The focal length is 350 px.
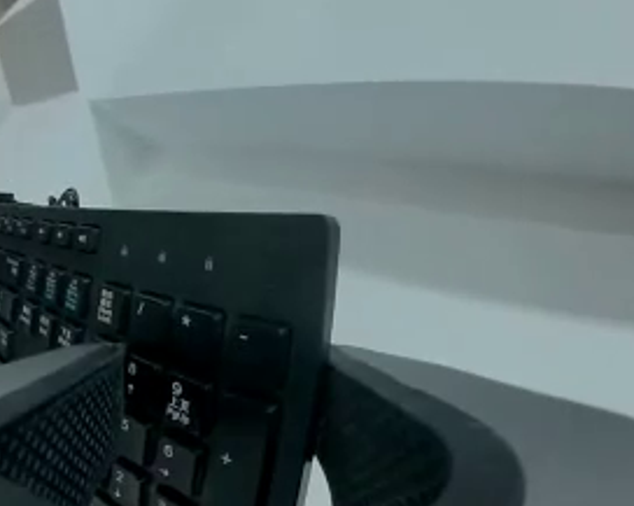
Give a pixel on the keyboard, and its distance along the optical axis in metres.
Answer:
[199, 397], 0.106 metres

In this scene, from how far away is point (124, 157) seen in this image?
0.613 m

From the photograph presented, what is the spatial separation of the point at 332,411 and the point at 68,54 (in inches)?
26.78

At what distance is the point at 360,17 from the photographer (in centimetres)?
35.3

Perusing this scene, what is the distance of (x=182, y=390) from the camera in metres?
0.107

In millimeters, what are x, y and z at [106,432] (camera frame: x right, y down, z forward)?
(-63, 61, 98)

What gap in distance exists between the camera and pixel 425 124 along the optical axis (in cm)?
36.9

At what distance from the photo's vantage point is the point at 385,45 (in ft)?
1.079

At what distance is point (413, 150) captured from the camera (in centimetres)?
42.4

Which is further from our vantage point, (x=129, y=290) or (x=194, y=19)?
(x=194, y=19)

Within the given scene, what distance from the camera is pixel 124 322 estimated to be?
11.3 centimetres

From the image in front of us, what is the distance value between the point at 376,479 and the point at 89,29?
725 mm

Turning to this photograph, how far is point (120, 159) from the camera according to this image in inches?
23.81

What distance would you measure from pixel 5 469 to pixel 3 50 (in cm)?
97.2

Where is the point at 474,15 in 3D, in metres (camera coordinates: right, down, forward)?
(0.173, -0.227, 0.306)

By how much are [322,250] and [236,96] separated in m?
0.369

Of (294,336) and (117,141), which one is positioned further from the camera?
(117,141)

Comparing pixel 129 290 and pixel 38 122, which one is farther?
pixel 38 122
